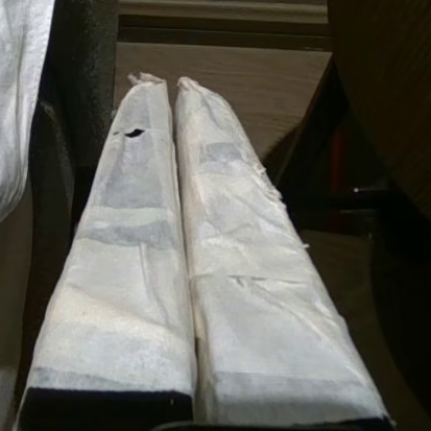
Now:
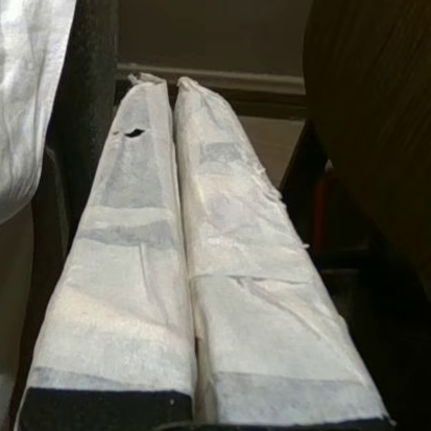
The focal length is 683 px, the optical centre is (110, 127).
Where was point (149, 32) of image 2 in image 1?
out of view
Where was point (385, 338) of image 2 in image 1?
[405, 278]
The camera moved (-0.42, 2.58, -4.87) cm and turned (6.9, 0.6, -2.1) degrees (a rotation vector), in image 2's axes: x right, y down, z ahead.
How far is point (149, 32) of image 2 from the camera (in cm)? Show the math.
Match in image 1: out of view, so can't triangulate
Depth by eye ≈ 87.5 cm
